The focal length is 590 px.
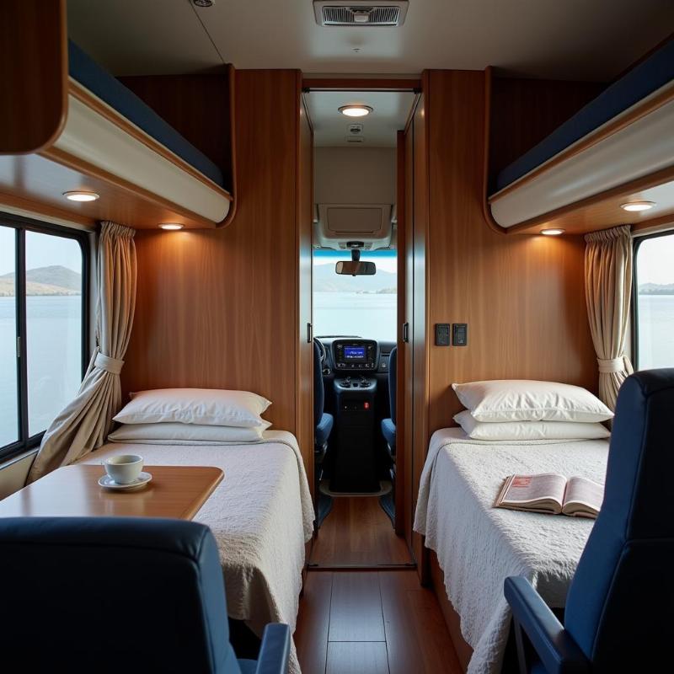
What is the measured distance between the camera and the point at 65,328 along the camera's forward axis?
9.80 ft

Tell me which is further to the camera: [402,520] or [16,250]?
[402,520]

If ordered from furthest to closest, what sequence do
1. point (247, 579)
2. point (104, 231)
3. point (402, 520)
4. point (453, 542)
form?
point (402, 520) → point (104, 231) → point (453, 542) → point (247, 579)

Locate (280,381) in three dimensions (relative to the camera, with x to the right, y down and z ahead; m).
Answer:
(-0.30, 0.23, 3.14)

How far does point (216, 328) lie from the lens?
10.3 ft

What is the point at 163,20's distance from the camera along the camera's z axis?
2506 millimetres

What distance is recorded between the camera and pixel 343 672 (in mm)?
2406

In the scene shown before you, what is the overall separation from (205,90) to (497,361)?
83.3 inches

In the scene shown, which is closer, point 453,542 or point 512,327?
point 453,542

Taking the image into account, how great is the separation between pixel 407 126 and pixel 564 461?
227 centimetres

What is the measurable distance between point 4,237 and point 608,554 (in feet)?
8.09

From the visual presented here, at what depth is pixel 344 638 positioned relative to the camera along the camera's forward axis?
8.71 ft

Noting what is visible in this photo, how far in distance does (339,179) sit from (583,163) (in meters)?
2.58

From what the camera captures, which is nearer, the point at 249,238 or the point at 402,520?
the point at 249,238

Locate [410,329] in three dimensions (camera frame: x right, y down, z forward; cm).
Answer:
(44, -4, 354)

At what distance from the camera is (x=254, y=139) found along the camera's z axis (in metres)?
3.11

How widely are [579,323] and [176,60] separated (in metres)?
2.47

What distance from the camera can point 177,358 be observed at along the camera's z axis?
3166 mm

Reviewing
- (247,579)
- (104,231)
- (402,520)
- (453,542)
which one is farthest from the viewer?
(402,520)

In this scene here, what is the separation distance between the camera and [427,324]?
10.1 ft

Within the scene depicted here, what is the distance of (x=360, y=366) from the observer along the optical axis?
5113 millimetres

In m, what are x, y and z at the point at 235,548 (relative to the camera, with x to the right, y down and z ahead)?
(-0.30, 0.62, 1.73)

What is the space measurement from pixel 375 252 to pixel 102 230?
9.80 feet
